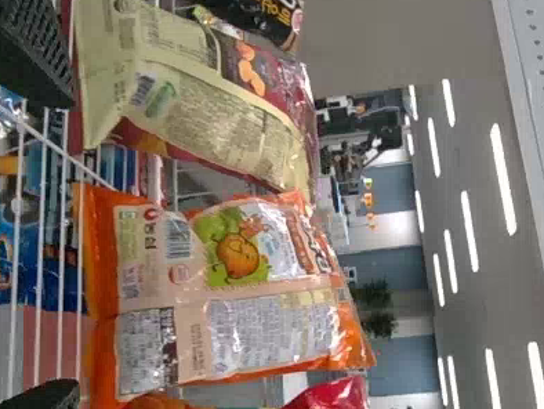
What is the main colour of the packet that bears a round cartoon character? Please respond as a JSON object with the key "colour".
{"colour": "orange"}

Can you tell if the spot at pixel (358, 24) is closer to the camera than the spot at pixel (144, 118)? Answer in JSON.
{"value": false}

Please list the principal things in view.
The view includes several packaged snack bags, a white wire rack, dark gripper parts, ceiling lights and a plant in the background.

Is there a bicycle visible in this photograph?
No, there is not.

